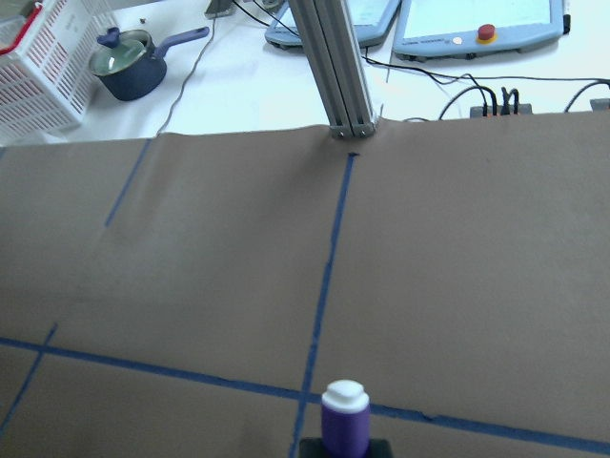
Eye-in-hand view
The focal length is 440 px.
Which one is more distant from the lens: the metal post at (x=333, y=68) or the spot at pixel (x=78, y=305)?
A: the metal post at (x=333, y=68)
B: the spot at pixel (x=78, y=305)
B

distance camera the spot at pixel (x=585, y=288)
A: 18.8 cm
B: 44.9 cm
C: 29.1 cm
D: 12.2 cm
B

Any idea how far the metal post at (x=333, y=68) is from the spot at pixel (x=115, y=91)?
A: 239.8 cm
B: 74.4 cm
C: 133.6 cm
B

How far off is the spot at pixel (x=82, y=185) from whoever took this picture?
A: 81.2 cm
B: 10.3 cm
C: 20.6 cm
D: 40.8 cm
A

What distance separates the spot at pixel (x=585, y=288) from the spot at pixel (x=82, y=185)?
A: 79.8 cm
B: 49.2 cm
A

What distance separates the spot at pixel (x=78, y=305) from the spot at pixel (x=178, y=215)?
A: 40.3 cm
B: 19.6 cm
C: 82.9 cm
B

